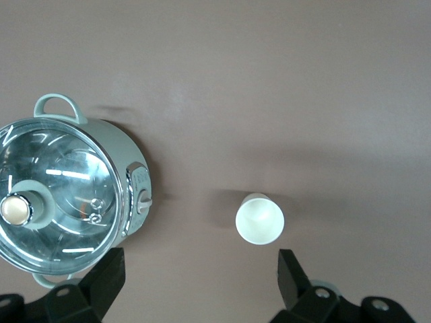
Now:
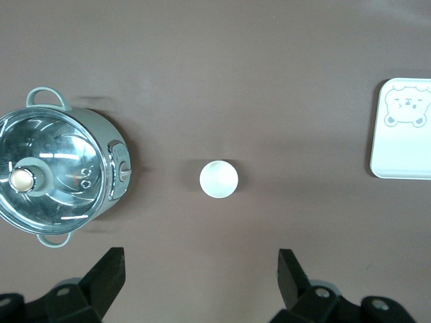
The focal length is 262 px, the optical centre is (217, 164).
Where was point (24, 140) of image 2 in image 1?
[28, 155]
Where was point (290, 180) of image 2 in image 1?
[344, 224]
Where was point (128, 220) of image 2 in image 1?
[143, 254]
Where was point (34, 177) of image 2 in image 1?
[30, 207]
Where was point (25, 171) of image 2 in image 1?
[20, 199]
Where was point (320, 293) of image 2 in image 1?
on the gripper
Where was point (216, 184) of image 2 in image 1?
[256, 227]
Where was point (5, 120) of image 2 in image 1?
[7, 130]
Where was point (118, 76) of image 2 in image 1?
[146, 84]
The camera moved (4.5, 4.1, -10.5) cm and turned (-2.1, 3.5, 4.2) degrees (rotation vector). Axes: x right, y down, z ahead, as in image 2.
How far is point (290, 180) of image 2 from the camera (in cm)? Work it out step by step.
Match in image 1: (344, 224)
Lens distortion: small
Corrected for the turn = (344, 224) rotated by (2.1, -3.5, -4.2) degrees = (328, 204)
Parallax in x = 328 − 290 = 38 px
Pixels from centre = 328 − 217 = 111 px
Depth = (focal length × move right − pixels from centre × move ahead) ÷ parallax = (262 × 4.5 − 111 × (-10.5)) ÷ 38 = (1179 − (-1165.5)) ÷ 38 = 2344.5 ÷ 38 = 61.7 cm
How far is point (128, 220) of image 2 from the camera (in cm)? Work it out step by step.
Match in image 1: (143, 254)
Lens distortion: small
Corrected for the turn = (143, 254) rotated by (2.1, -3.5, -4.2) degrees = (133, 251)
Parallax in y = 251 − 220 = 31 px
Pixels from centre = 251 − 164 = 87 px
Depth = (focal length × move down − pixels from centre × move ahead) ÷ parallax = (262 × 4.1 − 87 × (-10.5)) ÷ 31 = (1074.2 − (-913.5)) ÷ 31 = 1987.7 ÷ 31 = 64.1 cm
